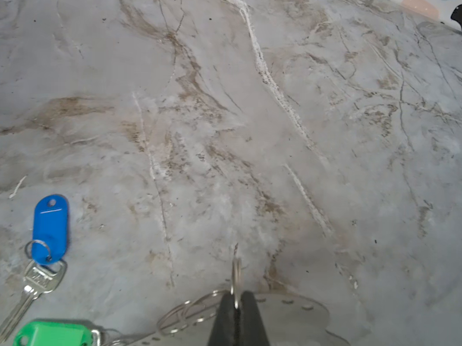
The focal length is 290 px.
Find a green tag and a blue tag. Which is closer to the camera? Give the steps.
Green tag: at (55, 344), depth: about 18.6 cm
Blue tag: at (50, 233), depth: about 21.4 cm
Compare the depths: 18.6 < 21.4
Answer: green tag
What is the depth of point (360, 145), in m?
0.290
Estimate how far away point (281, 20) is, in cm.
35.4
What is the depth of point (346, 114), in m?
0.304
